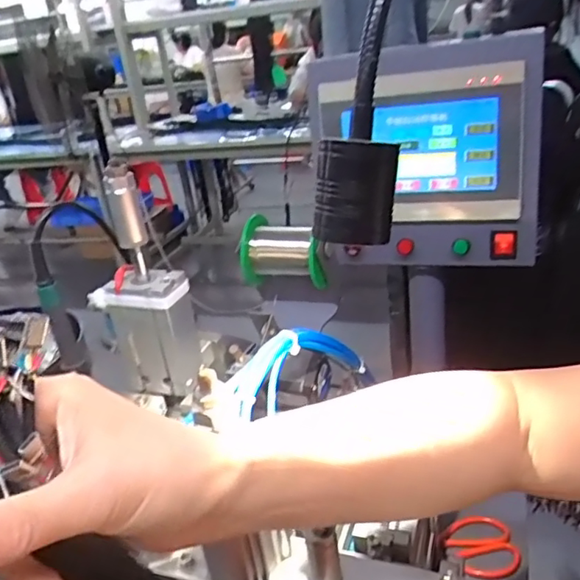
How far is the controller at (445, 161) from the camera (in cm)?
59.0
